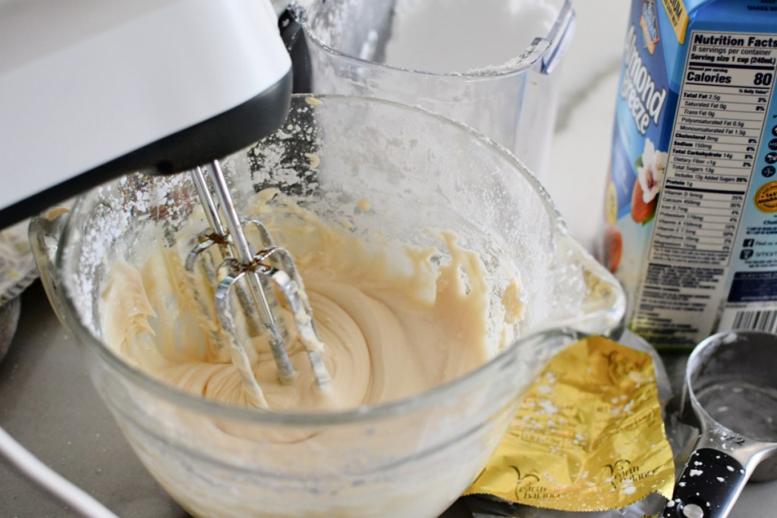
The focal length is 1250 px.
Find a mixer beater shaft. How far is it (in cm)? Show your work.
Position in the image: (252, 284)
Opposite edges: (200, 167), (294, 378)
Apparent span = sqrt((294 - 200)^2 + (378 - 167)^2) = 231 px
Actual span: about 10.9 cm
Depth = focal length * actual span / apparent span = 1250 * 10.9 / 231 = 59.0 cm
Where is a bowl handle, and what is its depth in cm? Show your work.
Position in the image: (48, 253)
Opposite edges: (46, 213), (68, 331)
Apparent span = sqrt((68 - 46)^2 + (331 - 213)^2) = 120 px
Actual span: about 5.5 cm
Depth = focal length * actual span / apparent span = 1250 * 5.5 / 120 = 57.3 cm
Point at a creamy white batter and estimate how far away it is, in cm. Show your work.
Position in the image: (349, 302)
Opposite edges: (103, 321), (520, 312)
Apparent span = sqrt((520 - 103)^2 + (321 - 312)^2) = 417 px
Actual span: about 21.8 cm
Depth = focal length * actual span / apparent span = 1250 * 21.8 / 417 = 65.3 cm
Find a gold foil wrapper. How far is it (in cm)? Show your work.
Position in the image: (584, 434)
Opposite edges: (504, 499), (654, 377)
Apparent span = sqrt((654 - 504)^2 + (499 - 377)^2) = 193 px
Actual span: about 10.3 cm
Depth = focal length * actual span / apparent span = 1250 * 10.3 / 193 = 66.7 cm
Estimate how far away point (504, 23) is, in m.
0.745
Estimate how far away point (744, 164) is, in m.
0.640
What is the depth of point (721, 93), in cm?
62.1
